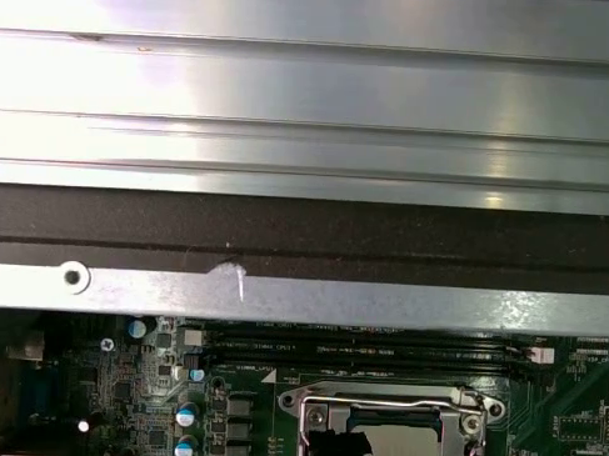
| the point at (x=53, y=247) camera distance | 7 cm. |
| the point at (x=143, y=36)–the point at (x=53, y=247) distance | 21 cm. |
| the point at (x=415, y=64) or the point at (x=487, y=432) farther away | The point at (x=415, y=64). |
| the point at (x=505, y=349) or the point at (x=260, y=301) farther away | The point at (x=505, y=349). |
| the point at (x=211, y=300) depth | 7 cm. |
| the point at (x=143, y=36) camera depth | 25 cm. |
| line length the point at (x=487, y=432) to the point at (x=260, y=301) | 19 cm. |
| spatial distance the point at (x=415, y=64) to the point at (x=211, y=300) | 22 cm. |
